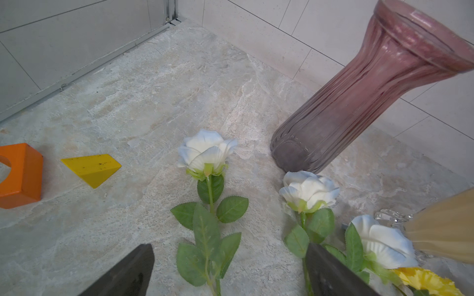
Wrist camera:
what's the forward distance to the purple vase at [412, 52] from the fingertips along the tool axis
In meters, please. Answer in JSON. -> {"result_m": 0.101}
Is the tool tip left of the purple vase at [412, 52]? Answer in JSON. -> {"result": true}
